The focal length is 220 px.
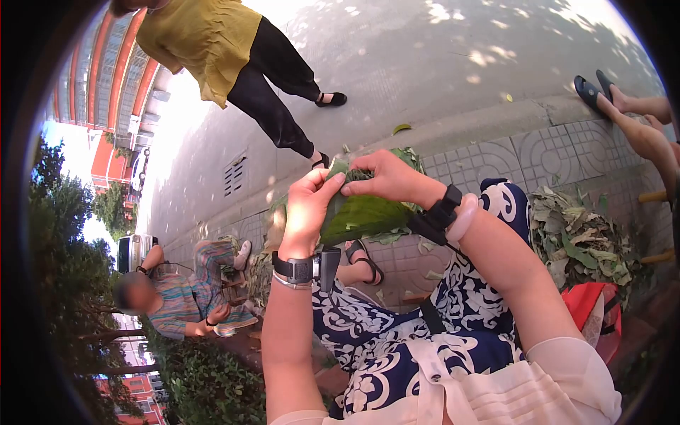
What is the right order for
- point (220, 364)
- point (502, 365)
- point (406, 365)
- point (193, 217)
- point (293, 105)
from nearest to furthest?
point (502, 365) < point (406, 365) < point (220, 364) < point (293, 105) < point (193, 217)

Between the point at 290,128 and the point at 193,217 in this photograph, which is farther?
the point at 193,217

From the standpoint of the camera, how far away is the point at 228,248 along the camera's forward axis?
1.146m

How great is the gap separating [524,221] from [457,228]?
133 mm

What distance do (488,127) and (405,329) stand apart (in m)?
0.809

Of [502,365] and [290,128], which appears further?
[290,128]

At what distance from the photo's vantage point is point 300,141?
0.931 m

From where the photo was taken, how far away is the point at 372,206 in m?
0.490

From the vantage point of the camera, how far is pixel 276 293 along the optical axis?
284 millimetres

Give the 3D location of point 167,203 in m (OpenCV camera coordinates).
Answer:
(-3.543, -0.295, 2.827)

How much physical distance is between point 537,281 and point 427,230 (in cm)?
19.1

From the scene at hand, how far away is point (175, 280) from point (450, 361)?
1400 millimetres

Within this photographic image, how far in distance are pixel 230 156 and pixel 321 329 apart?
194.0cm

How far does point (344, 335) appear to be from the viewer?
1.471 ft

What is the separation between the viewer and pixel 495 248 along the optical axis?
25.1 cm

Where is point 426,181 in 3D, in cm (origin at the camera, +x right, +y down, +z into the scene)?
(9.2, -5.2, 28.7)

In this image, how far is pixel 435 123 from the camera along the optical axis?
88.2 cm

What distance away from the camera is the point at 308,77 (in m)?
0.966

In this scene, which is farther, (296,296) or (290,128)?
(290,128)

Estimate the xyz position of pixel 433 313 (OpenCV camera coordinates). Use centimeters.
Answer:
(16.1, 20.7, 42.7)

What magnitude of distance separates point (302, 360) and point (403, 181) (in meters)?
0.312

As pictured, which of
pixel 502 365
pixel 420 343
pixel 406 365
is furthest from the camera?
pixel 420 343

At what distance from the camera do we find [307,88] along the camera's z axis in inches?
39.79
